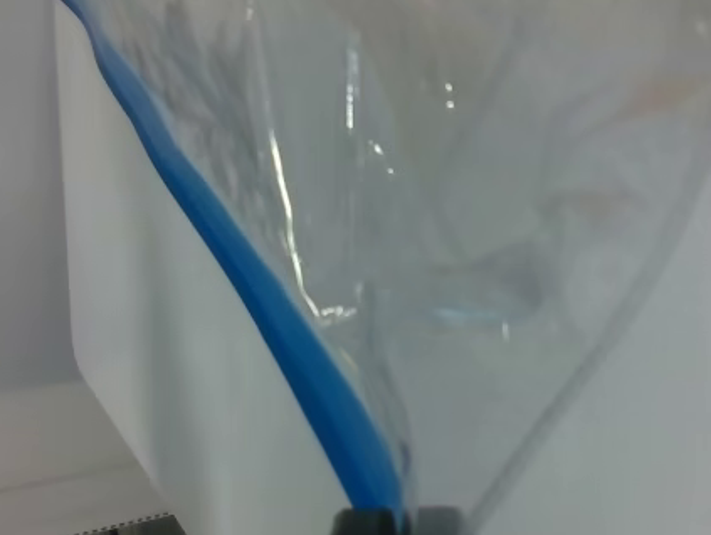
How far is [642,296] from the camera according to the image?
0.26m

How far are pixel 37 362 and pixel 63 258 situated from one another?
99 millimetres

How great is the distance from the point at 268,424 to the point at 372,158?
152 millimetres

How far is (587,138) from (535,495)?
0.10m

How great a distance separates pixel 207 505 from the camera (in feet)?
1.76

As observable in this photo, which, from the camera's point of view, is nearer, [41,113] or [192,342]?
[192,342]

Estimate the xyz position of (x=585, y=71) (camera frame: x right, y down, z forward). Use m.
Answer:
(0.061, -0.052, 0.274)

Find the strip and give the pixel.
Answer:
(268, 308)

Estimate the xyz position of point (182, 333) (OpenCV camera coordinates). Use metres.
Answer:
(-0.093, 0.036, 0.545)

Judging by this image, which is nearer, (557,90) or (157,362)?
(557,90)

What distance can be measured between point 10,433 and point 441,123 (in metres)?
0.95

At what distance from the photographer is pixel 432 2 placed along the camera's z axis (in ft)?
1.08

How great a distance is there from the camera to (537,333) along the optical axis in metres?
0.30

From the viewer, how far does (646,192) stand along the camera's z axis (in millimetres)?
258

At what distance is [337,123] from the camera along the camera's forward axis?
0.38 m

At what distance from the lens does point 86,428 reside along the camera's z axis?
1.21 meters

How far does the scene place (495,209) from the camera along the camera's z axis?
0.31m

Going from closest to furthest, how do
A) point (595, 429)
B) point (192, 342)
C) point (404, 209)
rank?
1. point (595, 429)
2. point (404, 209)
3. point (192, 342)
